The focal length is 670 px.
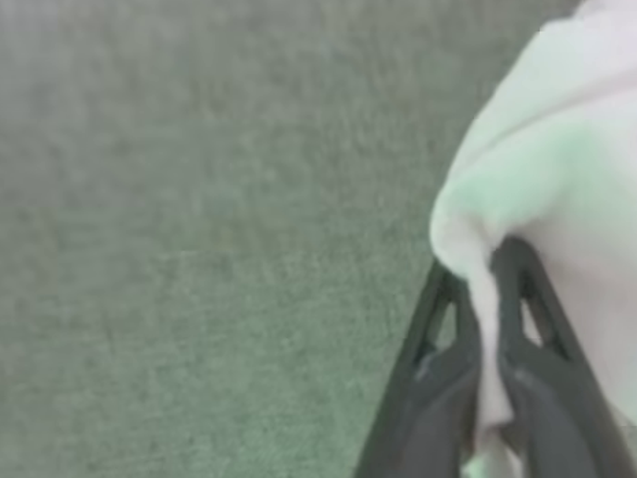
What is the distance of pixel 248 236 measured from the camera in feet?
0.441

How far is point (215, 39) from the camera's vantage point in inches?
5.10

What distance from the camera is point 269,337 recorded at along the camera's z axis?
0.137m

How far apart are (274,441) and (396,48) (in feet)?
0.260

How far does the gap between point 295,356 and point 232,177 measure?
3.6 centimetres

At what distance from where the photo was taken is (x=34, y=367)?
0.502 feet

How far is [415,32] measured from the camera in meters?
0.119

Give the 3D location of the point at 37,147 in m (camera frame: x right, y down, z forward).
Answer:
(-0.052, -0.018, 0.144)

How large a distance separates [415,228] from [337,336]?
0.084 ft

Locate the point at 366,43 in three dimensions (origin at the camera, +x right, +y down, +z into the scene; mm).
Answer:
(8, -36, 122)

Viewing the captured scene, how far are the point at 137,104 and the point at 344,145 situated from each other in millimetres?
40

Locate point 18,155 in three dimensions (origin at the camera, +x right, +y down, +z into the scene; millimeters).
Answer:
(-56, -17, 145)

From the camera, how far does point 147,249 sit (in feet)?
0.462

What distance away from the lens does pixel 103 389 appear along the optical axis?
150 millimetres

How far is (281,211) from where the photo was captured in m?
0.132

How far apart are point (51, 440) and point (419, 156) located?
0.308ft

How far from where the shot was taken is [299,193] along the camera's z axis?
0.427 feet

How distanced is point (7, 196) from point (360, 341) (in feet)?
0.242
